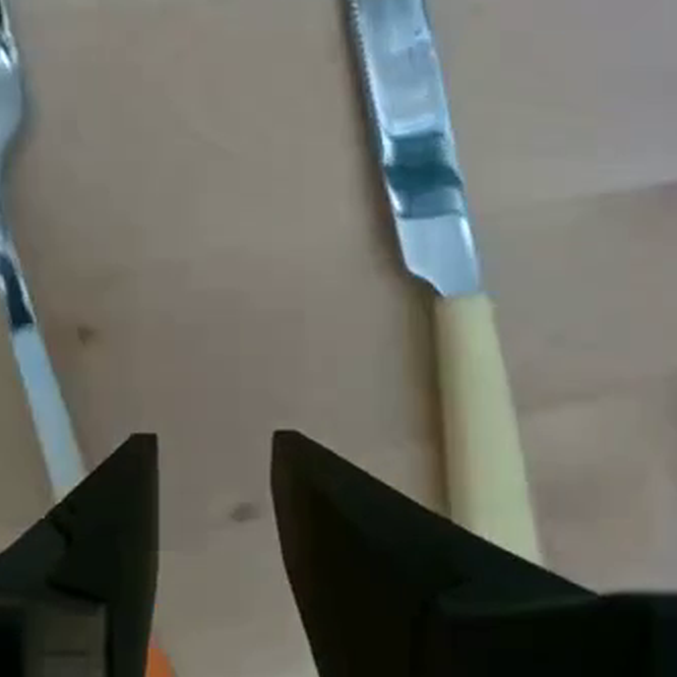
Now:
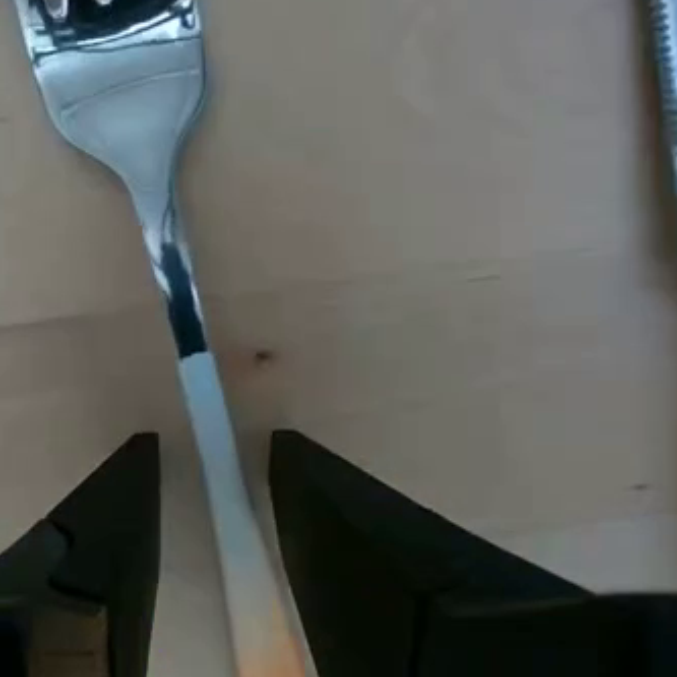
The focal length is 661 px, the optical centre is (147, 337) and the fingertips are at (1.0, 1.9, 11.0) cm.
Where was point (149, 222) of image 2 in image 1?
out of view
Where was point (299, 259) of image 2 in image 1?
[108, 250]
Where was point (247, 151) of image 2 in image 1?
[59, 162]
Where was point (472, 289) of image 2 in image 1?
[243, 272]
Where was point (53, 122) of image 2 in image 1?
out of view
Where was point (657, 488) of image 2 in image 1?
[391, 430]
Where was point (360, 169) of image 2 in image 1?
[151, 177]
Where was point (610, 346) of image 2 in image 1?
[349, 315]
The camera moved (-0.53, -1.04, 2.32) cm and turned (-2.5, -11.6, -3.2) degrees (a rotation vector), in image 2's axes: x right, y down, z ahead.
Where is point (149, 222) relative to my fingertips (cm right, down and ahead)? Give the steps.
Match in image 1: out of view, so can't triangulate
Estimated depth ≈ 10.8 cm
Right of the camera = (x - centre x) × depth / focal length = (149 - 147) × 10.8 / 661 = 0.0 cm
Down from the camera = (y - centre y) × depth / focal length = (222 - 337) × 10.8 / 661 = -1.9 cm
From the fingertips = (right, down, depth) - fingertips = (0.0, -1.9, 10.8) - (1.0, 1.9, 11.0) = (-1.0, -3.8, -0.2) cm
Between the fingers? no
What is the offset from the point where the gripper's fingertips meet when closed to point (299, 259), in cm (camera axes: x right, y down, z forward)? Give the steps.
Match in image 1: (108, 250)
Lens distortion: small
Without the rotation = (108, 250) rotated by (2.5, 11.6, 3.2) degrees = (249, 221)
Parallax in x = 249 - 299 = -50 px
Pixels from centre = 249 - 147 = 102 px
Depth = (focal length × move right - pixels from centre × move ahead) / parallax = (661 × (-0.53) - 102 × 2.32) / (-50) = (-350.33 - 236.64) / (-50) = -586.97 / (-50) = 11.7 cm
Right of the camera = (x - centre x) × depth / focal length = (299 - 147) × 11.7 / 661 = 2.7 cm
Down from the camera = (y - centre y) × depth / focal length = (259 - 337) × 11.7 / 661 = -1.4 cm
From the fingertips = (right, down, depth) - fingertips = (2.7, -1.4, 11.7) - (1.0, 1.9, 11.0) = (1.7, -3.3, 0.7) cm
Between the fingers? no
